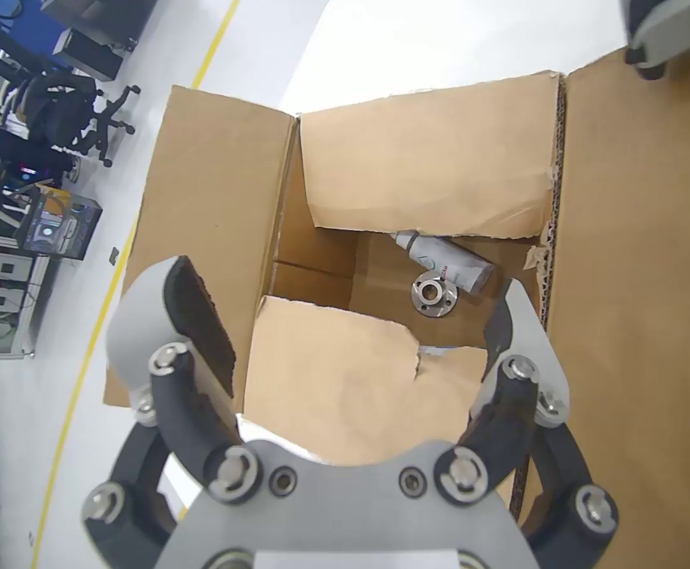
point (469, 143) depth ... 22 centimetres.
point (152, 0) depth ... 254 centimetres.
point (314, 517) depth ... 6 centimetres.
